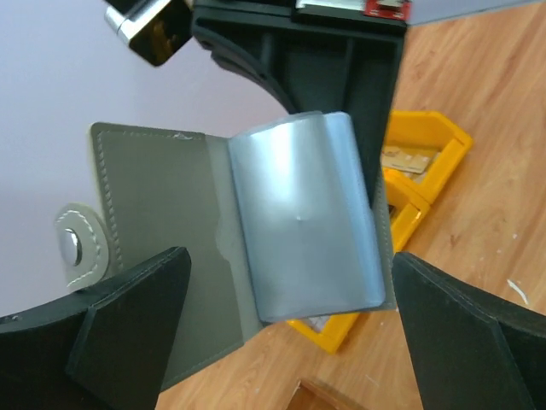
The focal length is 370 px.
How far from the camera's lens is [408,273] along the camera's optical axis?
126 millimetres

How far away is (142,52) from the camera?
0.703ft

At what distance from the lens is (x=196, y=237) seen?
6.17 inches

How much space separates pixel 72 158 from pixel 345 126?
0.613m

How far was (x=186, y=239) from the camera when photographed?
0.152 metres

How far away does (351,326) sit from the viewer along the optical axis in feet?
1.616

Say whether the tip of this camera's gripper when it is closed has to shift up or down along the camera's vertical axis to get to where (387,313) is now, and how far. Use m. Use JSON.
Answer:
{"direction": "down", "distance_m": 0.121}

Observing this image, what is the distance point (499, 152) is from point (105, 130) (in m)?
0.546

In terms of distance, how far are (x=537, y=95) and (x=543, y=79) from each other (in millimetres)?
33

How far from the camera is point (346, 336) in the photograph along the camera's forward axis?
489 millimetres

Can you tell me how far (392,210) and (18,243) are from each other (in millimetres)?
609

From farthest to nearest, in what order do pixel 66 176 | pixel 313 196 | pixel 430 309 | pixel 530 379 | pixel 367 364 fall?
pixel 66 176
pixel 367 364
pixel 313 196
pixel 430 309
pixel 530 379

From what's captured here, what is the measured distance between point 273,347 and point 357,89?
18.14 inches

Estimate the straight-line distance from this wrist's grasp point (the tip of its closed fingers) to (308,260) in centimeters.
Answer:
2.5

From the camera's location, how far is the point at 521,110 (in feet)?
1.755

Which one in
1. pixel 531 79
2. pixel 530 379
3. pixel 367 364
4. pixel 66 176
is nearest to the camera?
pixel 530 379

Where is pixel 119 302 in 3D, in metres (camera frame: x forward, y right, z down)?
(0.099, -0.041, 0.026)

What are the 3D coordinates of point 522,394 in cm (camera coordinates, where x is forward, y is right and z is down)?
(6.5, 4.6, 3.5)

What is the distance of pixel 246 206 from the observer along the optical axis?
17.8 cm

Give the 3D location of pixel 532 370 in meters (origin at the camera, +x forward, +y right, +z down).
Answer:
(0.062, 0.046, 0.029)

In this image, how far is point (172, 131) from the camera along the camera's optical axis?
0.514 ft

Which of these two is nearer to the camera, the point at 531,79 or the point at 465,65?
the point at 531,79

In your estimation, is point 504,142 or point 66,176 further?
point 66,176

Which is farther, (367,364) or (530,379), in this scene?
(367,364)

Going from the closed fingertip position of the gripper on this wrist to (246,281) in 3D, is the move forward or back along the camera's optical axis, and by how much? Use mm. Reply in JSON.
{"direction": "forward", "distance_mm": 28}

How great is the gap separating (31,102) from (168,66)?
24.5 centimetres

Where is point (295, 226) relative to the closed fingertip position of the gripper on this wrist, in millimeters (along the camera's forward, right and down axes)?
(20, 6, -10)
